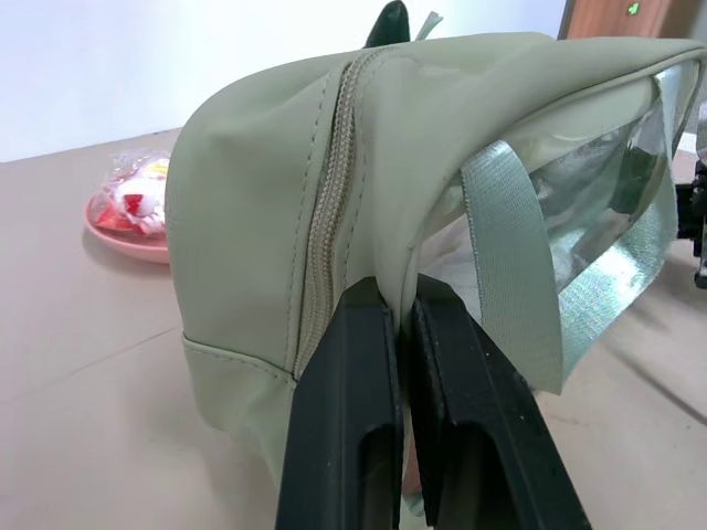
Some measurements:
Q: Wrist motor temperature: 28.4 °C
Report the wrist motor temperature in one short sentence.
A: The wrist motor temperature is 28.4 °C.
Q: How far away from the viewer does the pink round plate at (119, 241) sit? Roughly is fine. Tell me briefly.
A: 34 centimetres from the camera.
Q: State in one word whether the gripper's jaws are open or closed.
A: Closed
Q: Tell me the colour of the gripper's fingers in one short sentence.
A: The gripper's fingers are black.
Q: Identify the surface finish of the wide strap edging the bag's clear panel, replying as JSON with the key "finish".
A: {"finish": "shiny, finely ribbed"}
